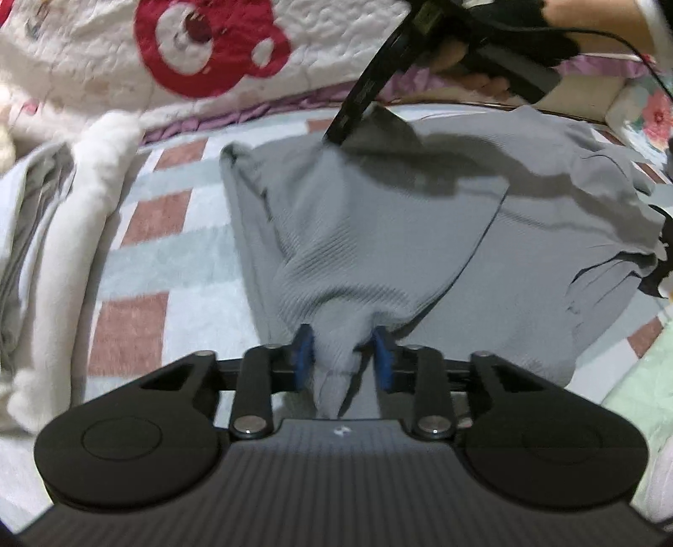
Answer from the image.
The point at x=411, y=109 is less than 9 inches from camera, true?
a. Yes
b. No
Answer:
b.
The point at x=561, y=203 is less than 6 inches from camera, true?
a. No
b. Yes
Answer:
a.
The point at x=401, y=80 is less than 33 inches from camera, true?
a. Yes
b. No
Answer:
a.
